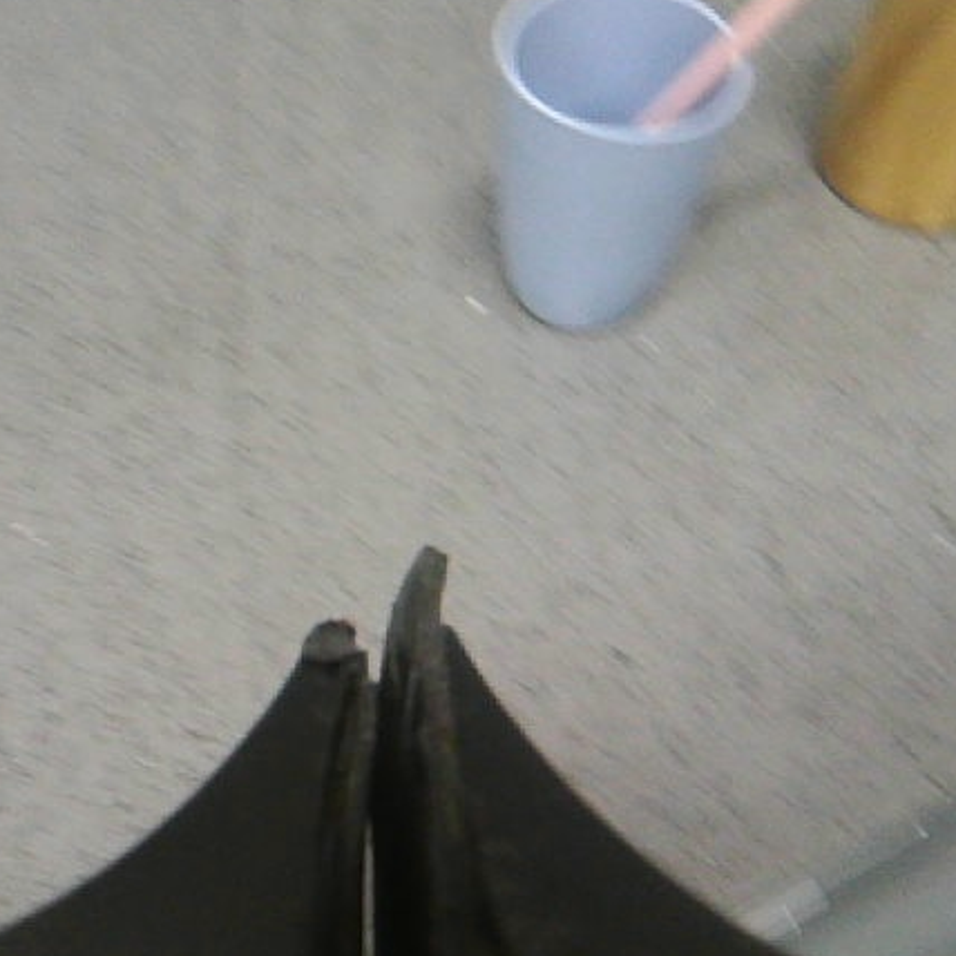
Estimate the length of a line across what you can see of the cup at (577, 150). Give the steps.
Real size ≈ 7.2 cm
Edge pixels: (496, 153), (715, 146)
Size in pixels = √((715 - 496)² + (153 - 146)²) = 219 px
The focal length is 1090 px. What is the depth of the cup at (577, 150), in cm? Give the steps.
Distance = focal length × real size / size in pixels = 1090 × 7.2 / 219 = 35.8 cm
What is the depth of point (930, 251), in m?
0.451
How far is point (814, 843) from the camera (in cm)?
32.1
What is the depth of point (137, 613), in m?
0.358
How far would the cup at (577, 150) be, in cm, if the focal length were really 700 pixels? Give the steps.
Distance = focal length × real size / size in pixels = 700 × 7.2 / 219 = 23.0 cm
